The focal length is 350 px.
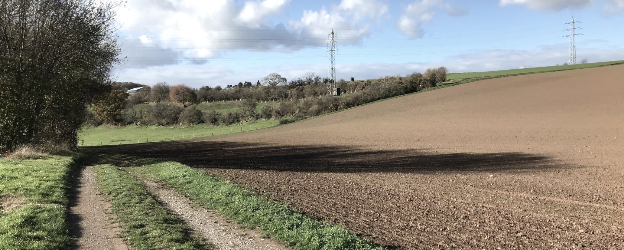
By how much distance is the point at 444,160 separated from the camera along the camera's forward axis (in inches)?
788

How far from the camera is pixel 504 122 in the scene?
119 ft

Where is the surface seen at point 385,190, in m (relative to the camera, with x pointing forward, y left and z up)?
(10.78, -2.30, -2.05)

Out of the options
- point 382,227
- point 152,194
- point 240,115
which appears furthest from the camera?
point 240,115

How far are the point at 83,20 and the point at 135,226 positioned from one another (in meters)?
16.3

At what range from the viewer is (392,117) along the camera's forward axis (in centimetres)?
4812

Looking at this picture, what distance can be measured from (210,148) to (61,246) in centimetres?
2789

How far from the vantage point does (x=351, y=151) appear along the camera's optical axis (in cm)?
2591

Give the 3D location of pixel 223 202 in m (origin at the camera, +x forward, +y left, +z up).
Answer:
(7.71, 1.97, -1.74)

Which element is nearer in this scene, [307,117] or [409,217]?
[409,217]

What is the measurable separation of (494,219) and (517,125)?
31.0 meters

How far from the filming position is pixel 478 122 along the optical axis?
3766 centimetres

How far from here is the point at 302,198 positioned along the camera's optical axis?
8.85m

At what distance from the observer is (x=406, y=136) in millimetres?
33688

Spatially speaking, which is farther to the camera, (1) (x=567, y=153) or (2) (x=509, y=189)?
(1) (x=567, y=153)

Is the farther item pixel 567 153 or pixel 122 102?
pixel 122 102

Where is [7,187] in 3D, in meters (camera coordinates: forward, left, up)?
(8.05, 7.10, -1.47)

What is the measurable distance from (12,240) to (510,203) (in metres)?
10.5

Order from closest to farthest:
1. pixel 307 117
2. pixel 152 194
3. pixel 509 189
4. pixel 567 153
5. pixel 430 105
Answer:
pixel 152 194 < pixel 509 189 < pixel 567 153 < pixel 430 105 < pixel 307 117

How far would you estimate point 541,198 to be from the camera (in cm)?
1002

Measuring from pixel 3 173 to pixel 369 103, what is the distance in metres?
57.5

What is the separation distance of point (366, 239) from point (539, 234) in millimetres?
3575

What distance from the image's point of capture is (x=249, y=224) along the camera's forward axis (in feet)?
20.6
